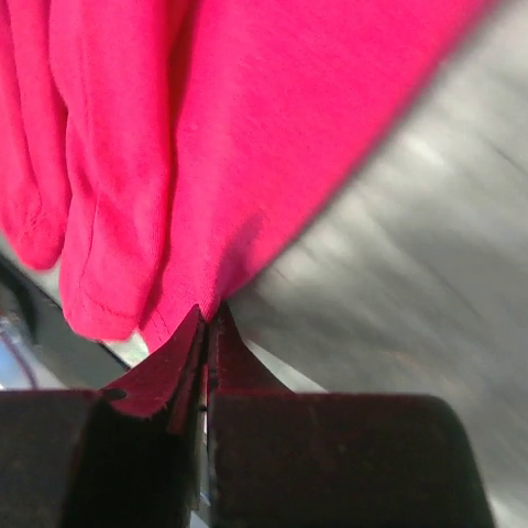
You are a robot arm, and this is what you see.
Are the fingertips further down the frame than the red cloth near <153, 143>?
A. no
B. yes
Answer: B.
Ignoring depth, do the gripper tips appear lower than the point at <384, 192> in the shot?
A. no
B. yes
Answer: B.
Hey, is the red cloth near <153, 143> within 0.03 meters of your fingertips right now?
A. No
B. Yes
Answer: A.
